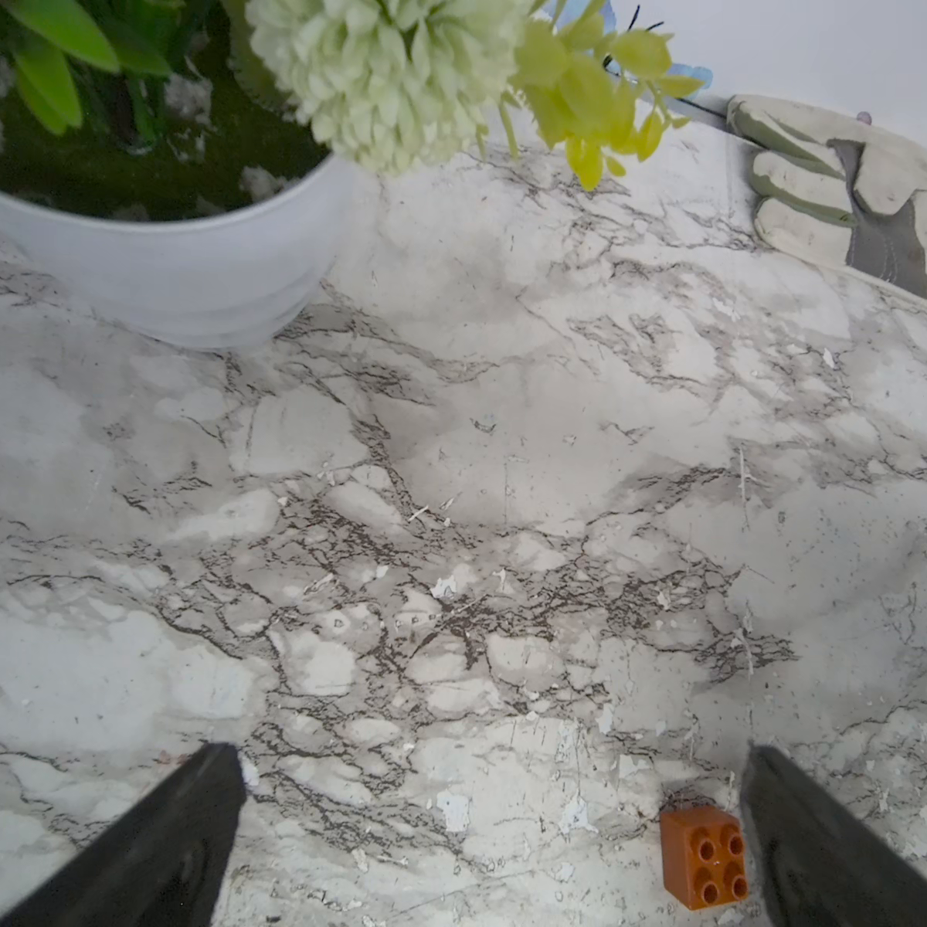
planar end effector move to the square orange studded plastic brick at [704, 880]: 3.9 inches to the right; 6.7 inches down
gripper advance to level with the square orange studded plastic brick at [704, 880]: 2.7 inches
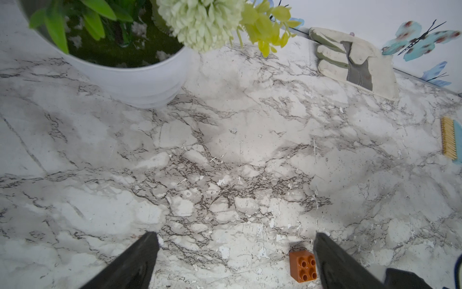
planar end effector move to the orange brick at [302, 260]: 4.0 inches to the right; 6.2 inches down
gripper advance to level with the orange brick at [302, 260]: 3.1 inches
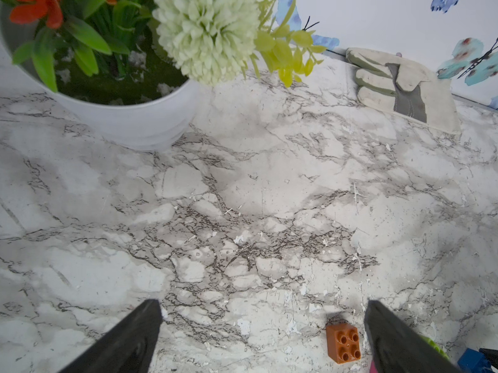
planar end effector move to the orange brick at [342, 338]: 3.9 inches to the right; 6.7 inches down
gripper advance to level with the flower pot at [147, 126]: 4.3 inches
